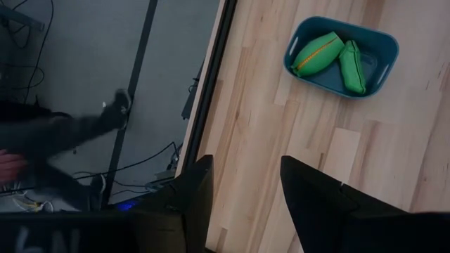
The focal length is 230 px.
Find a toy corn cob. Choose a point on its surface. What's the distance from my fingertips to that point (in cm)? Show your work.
Where the fingertips would meet: at (247, 168), depth ≈ 11.0 cm
Toy corn cob: at (319, 53), depth ≈ 38.5 cm
Ahead = object depth − fingertip depth = 38.5 − 11.0 = 27.5 cm
Right of the fingertips ≈ 14.8 cm
Down from the fingertips ≈ -14.7 cm
Straight-line distance = √(ahead² + right² + down²) = √(27.5² + 14.8² + (-14.7)²) = 34.5 cm
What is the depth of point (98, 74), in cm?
178.5
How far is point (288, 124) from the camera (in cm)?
43.9
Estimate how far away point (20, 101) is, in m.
2.08
